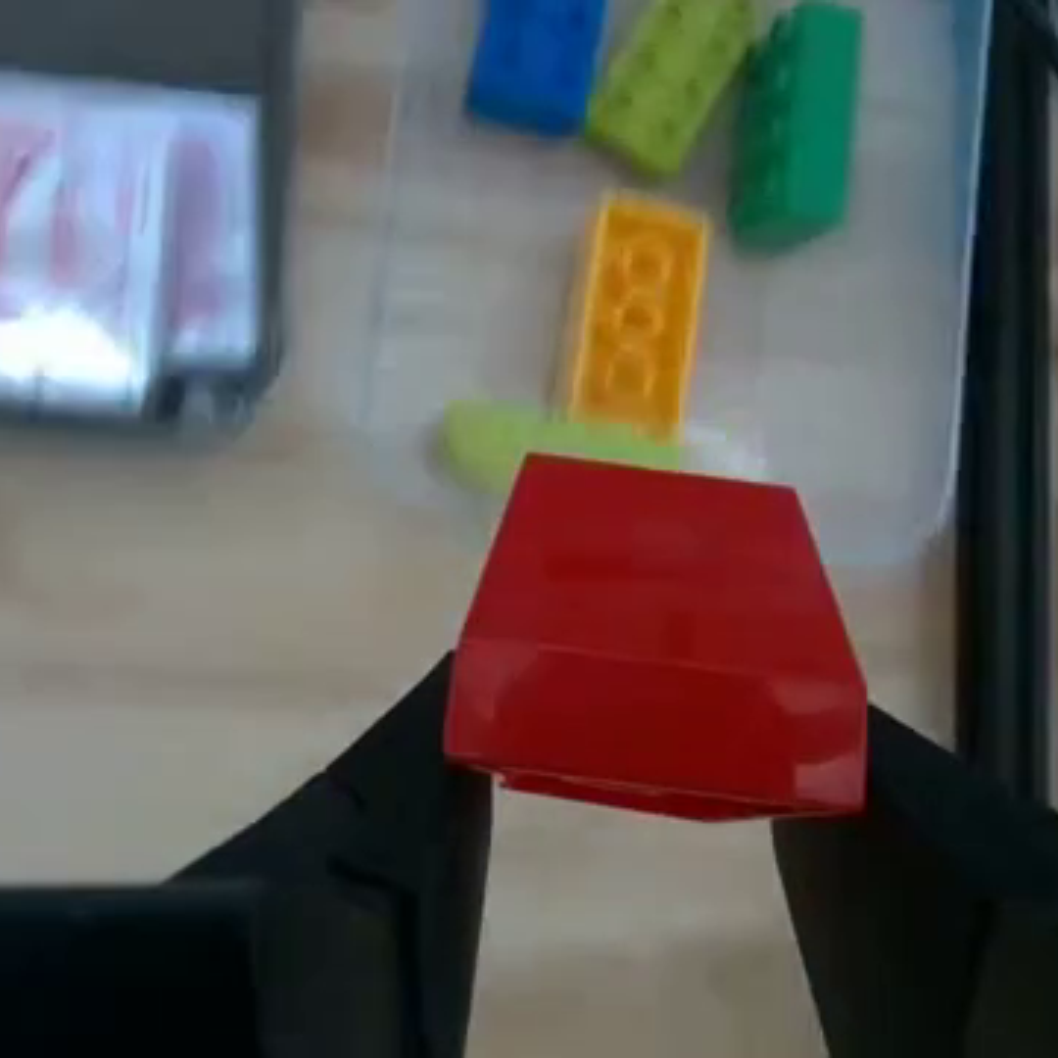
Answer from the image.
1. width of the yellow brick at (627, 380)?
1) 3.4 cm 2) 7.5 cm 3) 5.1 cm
1
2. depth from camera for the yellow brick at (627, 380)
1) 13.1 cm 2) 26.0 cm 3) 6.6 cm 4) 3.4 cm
2
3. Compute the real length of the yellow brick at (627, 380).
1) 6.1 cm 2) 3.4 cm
1
